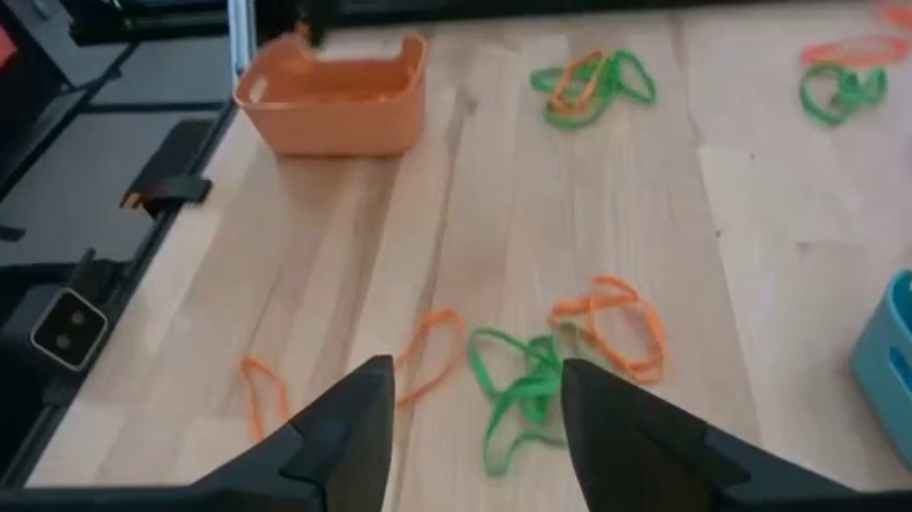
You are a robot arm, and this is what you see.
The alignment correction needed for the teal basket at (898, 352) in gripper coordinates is 21.3 cm right and 5.8 cm down.
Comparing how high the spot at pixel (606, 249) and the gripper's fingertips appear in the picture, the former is higher.
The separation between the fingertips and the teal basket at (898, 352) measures 25.4 cm.
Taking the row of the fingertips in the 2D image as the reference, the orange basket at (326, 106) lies above it.
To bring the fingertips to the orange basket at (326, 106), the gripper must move 9.0 cm left, 4.8 cm up and 32.7 cm forward.
